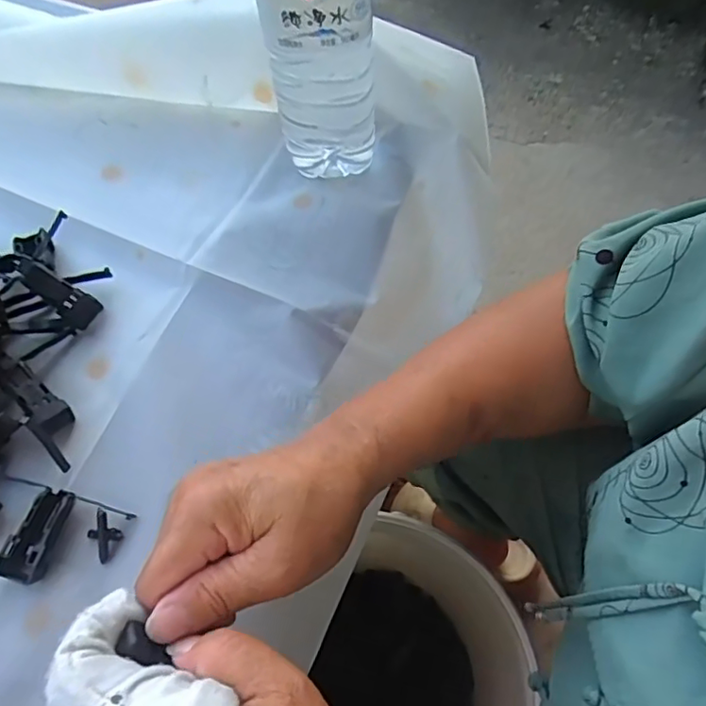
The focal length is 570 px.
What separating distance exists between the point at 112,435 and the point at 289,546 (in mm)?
157

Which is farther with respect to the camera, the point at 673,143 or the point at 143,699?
the point at 673,143

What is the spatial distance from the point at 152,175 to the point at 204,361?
5.97 inches

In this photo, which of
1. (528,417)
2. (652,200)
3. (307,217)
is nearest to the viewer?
(528,417)

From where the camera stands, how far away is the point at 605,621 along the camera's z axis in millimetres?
270

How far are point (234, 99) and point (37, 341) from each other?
215 mm

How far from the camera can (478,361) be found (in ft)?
1.017

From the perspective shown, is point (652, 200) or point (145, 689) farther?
point (652, 200)

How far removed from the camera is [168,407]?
0.340m

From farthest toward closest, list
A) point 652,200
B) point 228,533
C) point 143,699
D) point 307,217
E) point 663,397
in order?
point 652,200 > point 307,217 > point 663,397 > point 228,533 > point 143,699

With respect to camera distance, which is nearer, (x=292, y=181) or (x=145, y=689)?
(x=145, y=689)

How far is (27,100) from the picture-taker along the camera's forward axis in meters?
0.435

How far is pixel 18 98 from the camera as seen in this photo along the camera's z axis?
43.6 cm

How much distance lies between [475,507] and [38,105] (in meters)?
0.455

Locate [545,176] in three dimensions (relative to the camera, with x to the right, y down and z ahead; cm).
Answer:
(35.8, -32.7, 106.4)

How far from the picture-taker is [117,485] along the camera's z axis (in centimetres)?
31.9

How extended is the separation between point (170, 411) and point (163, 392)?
0.044 ft

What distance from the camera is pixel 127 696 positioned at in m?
0.189

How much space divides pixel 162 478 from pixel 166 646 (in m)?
0.115

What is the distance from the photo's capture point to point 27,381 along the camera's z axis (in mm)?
330

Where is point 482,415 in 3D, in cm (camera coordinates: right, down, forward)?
(6.8, 3.3, 29.4)

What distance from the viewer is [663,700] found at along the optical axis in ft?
0.719

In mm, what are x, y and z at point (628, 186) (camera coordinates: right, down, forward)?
(517, -312, 1067)
